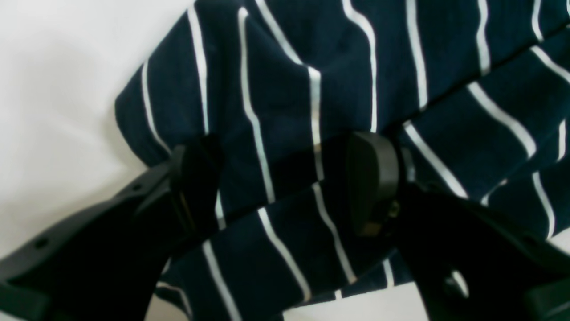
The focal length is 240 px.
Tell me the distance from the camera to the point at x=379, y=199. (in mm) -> 78 mm
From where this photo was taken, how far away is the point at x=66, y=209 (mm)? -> 151 mm
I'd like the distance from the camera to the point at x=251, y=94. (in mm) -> 103 mm
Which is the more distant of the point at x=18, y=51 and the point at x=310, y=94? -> The point at x=18, y=51
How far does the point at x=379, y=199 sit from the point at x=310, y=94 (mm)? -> 57 mm
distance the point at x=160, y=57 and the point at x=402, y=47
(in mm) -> 117 mm
